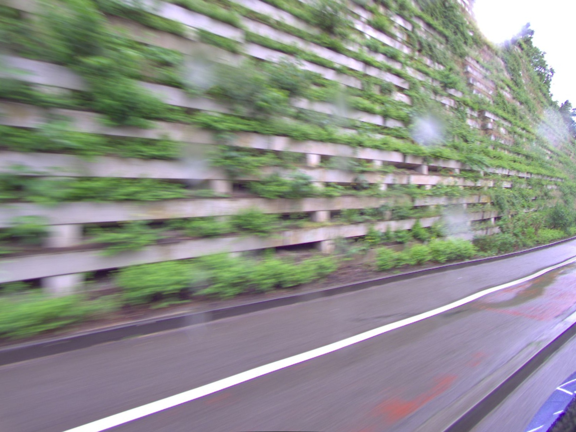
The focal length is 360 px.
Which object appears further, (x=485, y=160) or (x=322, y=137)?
(x=485, y=160)

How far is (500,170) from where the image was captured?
15704 mm

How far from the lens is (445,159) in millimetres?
11778

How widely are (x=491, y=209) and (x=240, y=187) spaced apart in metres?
11.0

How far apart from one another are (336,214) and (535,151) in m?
19.8

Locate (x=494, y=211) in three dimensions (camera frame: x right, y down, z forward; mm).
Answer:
(7781, -153, 13656)

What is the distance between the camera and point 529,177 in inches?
749

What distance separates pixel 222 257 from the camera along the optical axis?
532 centimetres

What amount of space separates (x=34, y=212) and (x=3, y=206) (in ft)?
0.98

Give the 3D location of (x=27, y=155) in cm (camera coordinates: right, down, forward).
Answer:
(-315, -70, 426)

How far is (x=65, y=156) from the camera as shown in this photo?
14.7 ft

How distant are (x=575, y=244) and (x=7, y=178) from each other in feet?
64.7

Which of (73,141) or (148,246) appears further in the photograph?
(148,246)

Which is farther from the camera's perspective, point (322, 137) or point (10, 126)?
point (322, 137)

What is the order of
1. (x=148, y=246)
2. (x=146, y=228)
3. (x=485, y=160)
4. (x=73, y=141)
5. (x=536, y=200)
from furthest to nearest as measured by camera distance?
(x=536, y=200) > (x=485, y=160) > (x=146, y=228) > (x=148, y=246) > (x=73, y=141)

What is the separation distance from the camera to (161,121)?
5.44m

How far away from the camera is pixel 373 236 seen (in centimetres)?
838

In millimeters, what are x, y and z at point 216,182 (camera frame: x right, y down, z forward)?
(-1222, -540, 6027)

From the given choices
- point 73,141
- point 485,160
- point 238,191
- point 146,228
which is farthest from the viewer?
point 485,160

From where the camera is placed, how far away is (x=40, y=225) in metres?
3.73

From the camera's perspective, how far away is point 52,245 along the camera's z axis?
435 cm

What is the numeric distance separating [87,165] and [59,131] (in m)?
0.56

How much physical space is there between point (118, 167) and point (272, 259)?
111 inches
